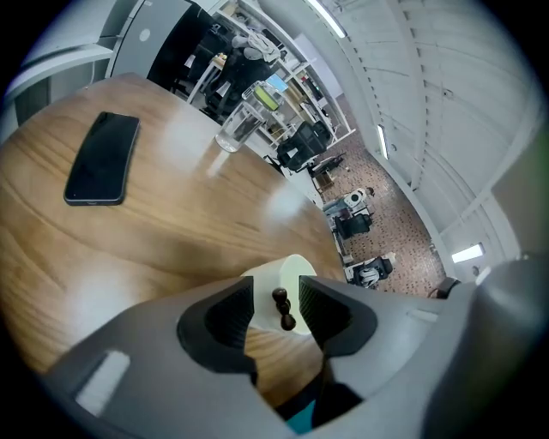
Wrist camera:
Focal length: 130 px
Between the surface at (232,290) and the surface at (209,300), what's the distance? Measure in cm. approximately 1.8 cm
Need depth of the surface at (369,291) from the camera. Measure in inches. approximately 2.1 in
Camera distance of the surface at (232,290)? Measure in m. approximately 0.070 m
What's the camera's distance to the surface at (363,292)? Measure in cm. approximately 5.4 cm
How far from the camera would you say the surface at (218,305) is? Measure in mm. approximately 53 mm
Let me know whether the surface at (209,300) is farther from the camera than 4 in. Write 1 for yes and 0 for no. 0
